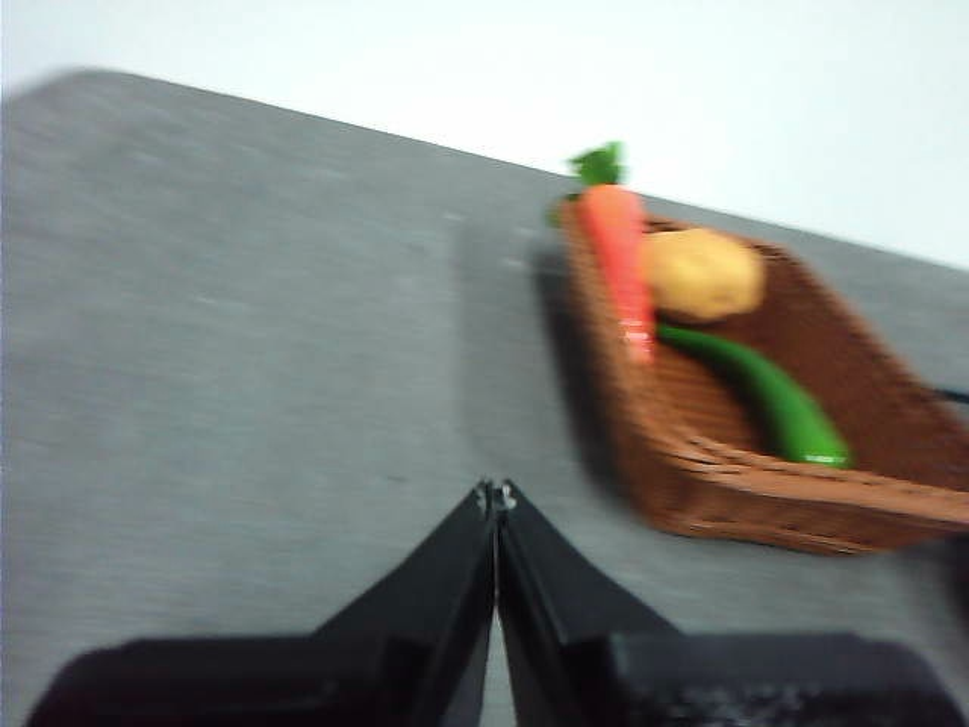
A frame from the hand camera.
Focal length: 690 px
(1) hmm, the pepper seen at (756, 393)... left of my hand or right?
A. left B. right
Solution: B
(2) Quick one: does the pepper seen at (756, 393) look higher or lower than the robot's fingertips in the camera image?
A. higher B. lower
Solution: A
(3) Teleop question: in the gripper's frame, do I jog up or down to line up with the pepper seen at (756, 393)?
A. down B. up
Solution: A
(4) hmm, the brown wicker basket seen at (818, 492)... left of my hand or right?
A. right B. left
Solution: A
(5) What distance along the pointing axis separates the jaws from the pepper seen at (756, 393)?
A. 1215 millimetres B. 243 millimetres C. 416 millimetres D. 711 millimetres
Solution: B
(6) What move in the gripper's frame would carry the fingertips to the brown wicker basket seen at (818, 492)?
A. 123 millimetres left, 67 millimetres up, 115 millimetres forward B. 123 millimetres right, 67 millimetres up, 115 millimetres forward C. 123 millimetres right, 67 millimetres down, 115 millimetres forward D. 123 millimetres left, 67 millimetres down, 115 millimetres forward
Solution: C
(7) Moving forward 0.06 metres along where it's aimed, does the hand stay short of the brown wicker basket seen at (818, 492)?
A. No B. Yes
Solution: B
